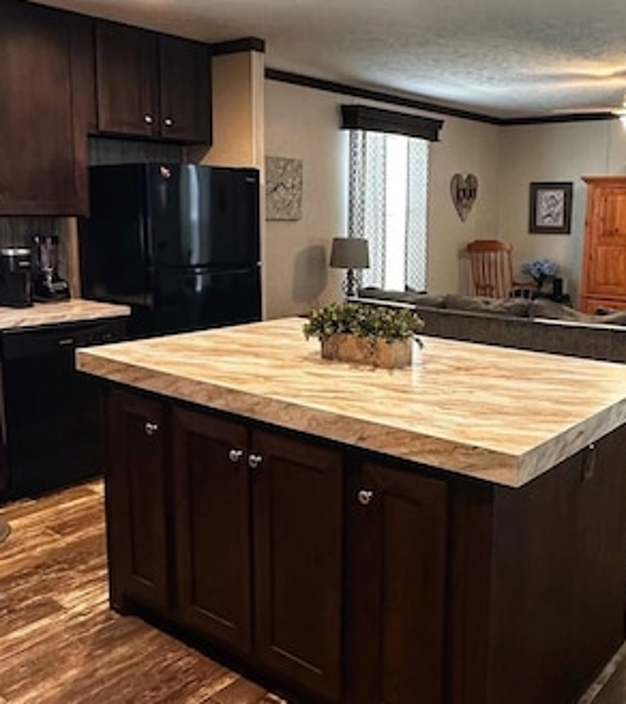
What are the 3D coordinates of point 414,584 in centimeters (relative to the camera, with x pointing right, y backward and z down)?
(26, -191, 57)

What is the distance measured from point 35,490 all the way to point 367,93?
420cm

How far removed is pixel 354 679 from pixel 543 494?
0.73m

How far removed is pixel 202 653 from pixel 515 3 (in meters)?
3.19

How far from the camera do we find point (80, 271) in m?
4.68

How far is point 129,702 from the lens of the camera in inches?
95.3

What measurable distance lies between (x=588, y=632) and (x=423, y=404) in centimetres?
94

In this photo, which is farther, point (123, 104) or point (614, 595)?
point (123, 104)

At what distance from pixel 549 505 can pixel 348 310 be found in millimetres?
999

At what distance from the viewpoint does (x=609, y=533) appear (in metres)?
2.31

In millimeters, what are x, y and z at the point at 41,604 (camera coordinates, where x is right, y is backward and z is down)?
(-985, -3036, 932)

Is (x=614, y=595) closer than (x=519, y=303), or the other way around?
(x=614, y=595)

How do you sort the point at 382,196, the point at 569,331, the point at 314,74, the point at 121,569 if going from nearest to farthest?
the point at 121,569 → the point at 569,331 → the point at 314,74 → the point at 382,196

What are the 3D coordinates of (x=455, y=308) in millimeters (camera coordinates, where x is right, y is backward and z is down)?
(901, -4773, -274)

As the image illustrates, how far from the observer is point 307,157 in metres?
6.20

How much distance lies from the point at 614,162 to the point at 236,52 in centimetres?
444

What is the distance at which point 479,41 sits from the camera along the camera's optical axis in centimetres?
458

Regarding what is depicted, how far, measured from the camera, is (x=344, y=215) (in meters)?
6.60

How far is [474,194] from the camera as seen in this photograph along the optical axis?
809 cm

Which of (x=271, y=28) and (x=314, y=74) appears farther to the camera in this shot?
(x=314, y=74)

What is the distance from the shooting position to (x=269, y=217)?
5.90 metres

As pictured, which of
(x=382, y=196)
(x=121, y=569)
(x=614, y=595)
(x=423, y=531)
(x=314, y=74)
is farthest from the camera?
(x=382, y=196)

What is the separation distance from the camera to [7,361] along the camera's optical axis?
155 inches
